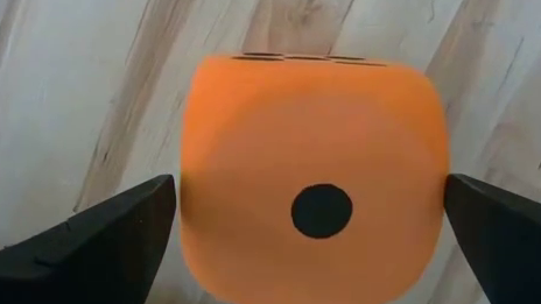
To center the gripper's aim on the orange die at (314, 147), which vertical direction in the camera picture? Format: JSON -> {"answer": "up"}
